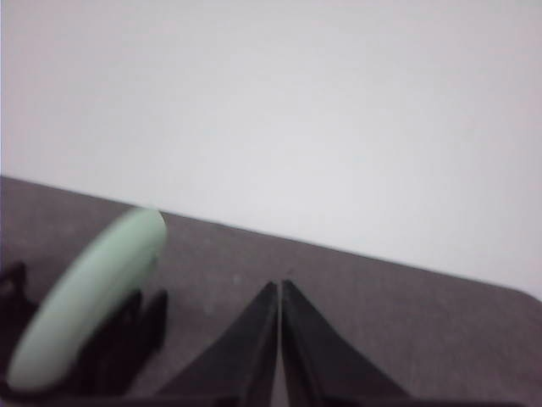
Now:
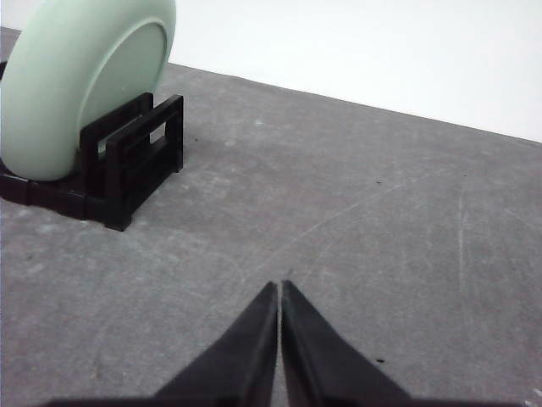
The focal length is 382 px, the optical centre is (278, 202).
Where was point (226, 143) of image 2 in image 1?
[206, 310]
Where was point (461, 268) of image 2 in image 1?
out of view
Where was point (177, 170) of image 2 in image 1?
[158, 351]
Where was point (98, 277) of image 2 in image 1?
out of view
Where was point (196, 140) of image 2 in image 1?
[178, 309]
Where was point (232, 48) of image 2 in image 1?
[218, 201]
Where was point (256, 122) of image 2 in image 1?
[235, 279]
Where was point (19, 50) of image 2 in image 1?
[38, 320]
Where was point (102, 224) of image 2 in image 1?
out of view
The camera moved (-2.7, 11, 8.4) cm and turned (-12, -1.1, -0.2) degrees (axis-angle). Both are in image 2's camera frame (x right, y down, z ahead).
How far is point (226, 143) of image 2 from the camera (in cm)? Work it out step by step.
Same point in image 1: (206, 310)
Lens distortion: small
Corrected for the turn = (206, 310) rotated by (12, 1.1, 0.2) degrees = (216, 227)
Disparity in y = 227 − 143 = 84 px
Pixels from centre = 227 − 202 = 25 px
Depth = (focal length × move down − pixels from centre × move ahead) / disparity = (382 × 11 − 25 × 8.4) / 84 = (4202 − 210) / 84 = 3992 / 84 = 47.5 cm
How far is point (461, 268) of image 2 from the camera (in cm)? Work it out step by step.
Same point in image 1: out of view, so can't triangulate
Estimated depth ≈ 34.3 cm
